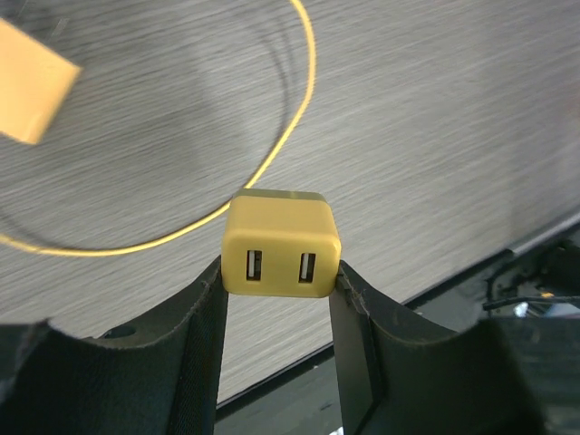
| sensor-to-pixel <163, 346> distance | 6.4 centimetres. |
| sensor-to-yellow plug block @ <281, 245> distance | 11.9 centimetres. |
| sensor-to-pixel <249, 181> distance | 23.5 centimetres. |
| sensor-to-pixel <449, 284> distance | 37.7 centimetres. |
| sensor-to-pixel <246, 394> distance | 31.8 centimetres. |
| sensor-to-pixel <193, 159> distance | 21.7 centimetres. |
